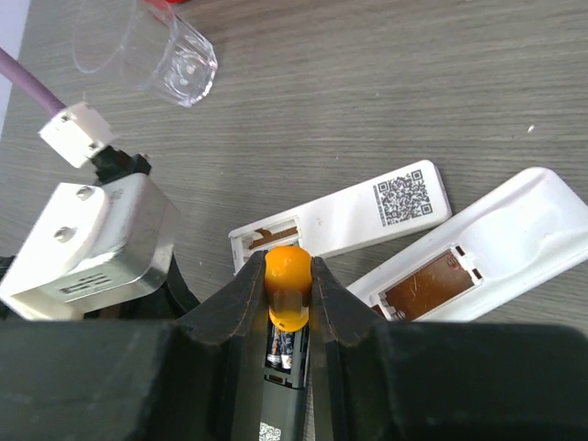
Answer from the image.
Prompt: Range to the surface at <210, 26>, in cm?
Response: Maybe 33.5 centimeters.

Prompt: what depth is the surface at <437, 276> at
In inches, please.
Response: Looks like 7.4 inches.

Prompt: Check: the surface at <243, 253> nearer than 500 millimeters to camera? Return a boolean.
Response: true

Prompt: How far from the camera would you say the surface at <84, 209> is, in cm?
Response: Around 12.3 centimeters.

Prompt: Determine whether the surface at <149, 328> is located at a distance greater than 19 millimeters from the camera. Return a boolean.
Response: true

